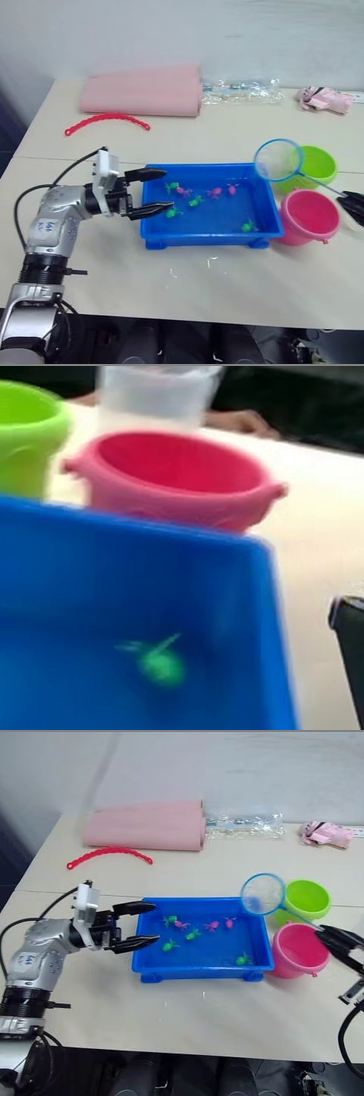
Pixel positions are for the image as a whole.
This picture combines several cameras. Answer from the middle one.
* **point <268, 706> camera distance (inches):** 8.5
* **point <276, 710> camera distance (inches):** 8.4
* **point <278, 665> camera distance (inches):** 9.4
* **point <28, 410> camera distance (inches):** 17.3
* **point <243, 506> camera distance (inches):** 14.2
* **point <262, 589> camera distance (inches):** 11.6
